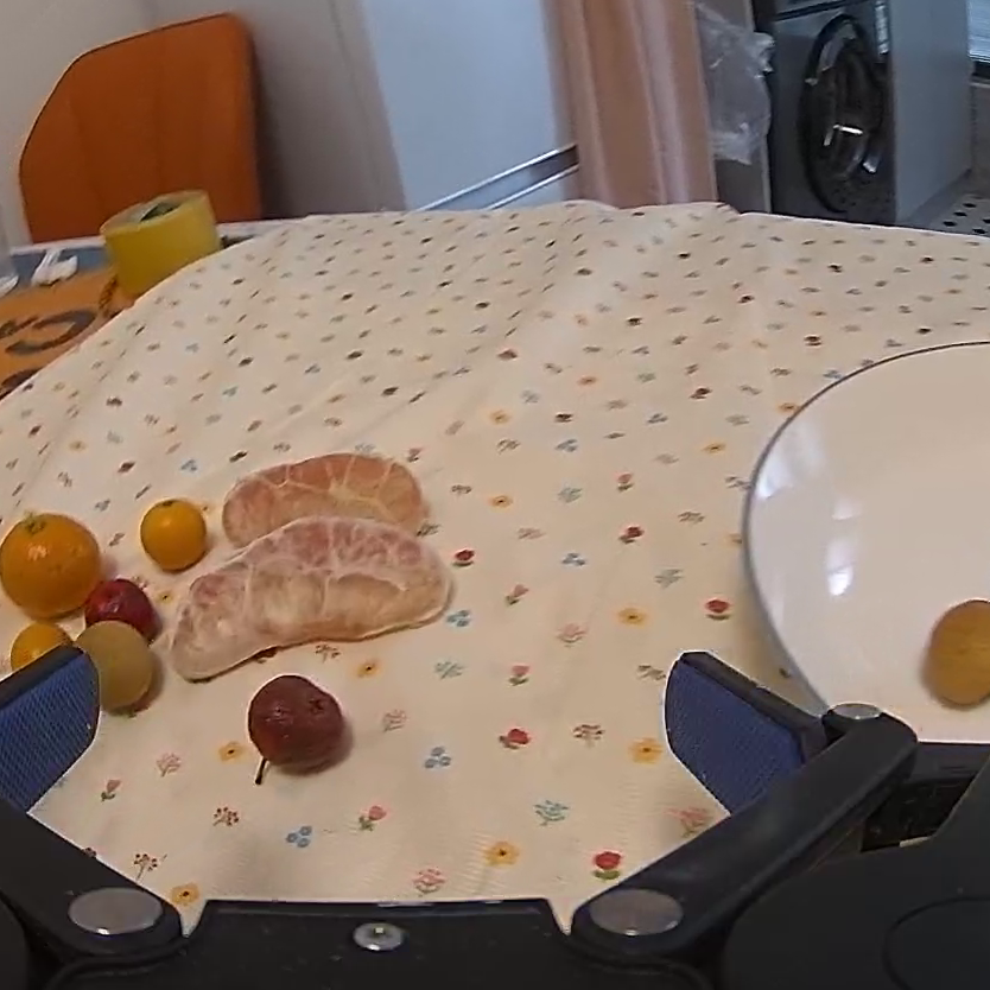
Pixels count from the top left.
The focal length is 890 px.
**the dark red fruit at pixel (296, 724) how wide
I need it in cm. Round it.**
approximately 3 centimetres

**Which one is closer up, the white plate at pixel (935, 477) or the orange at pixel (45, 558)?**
the white plate

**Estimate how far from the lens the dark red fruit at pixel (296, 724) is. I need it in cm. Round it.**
approximately 22 centimetres

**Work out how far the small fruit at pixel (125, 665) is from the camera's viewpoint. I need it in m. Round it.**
approximately 0.25 metres

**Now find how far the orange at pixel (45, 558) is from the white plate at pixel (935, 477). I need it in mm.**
approximately 302 millimetres

